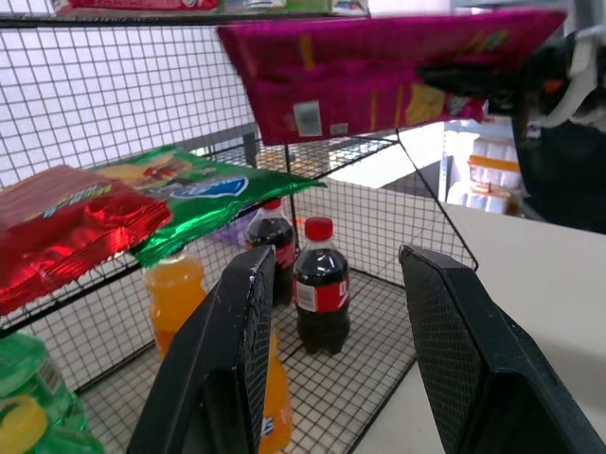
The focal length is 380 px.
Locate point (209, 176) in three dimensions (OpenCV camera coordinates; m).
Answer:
(-0.078, -0.045, 0.312)

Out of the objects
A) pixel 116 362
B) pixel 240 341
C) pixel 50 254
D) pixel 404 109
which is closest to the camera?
pixel 240 341

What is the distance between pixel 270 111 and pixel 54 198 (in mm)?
151

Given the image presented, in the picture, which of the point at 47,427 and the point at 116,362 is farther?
the point at 116,362

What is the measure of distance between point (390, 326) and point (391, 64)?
0.292m

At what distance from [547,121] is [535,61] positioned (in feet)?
0.155

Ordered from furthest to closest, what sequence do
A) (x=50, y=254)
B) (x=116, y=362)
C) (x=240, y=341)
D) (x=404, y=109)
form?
(x=116, y=362)
(x=404, y=109)
(x=50, y=254)
(x=240, y=341)

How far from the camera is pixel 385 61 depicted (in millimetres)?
262

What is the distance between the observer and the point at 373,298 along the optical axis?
48.4 centimetres

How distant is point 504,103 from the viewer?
29.8cm

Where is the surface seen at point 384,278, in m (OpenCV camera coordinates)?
(0.114, 0.068, 0.519)

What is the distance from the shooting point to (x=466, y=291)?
72 millimetres

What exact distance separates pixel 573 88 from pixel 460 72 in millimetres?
82

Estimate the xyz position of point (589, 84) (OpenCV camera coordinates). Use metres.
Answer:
(0.208, -0.106, 0.267)

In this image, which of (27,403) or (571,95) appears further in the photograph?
(571,95)

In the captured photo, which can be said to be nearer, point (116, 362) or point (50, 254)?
point (50, 254)

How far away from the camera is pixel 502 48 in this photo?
26.7 centimetres

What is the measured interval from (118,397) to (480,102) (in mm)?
432

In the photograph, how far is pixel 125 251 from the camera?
0.606 ft

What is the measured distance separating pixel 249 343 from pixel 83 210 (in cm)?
15.4

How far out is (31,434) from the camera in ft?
0.643

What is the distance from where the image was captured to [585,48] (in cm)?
26.2

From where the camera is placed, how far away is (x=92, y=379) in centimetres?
39.1
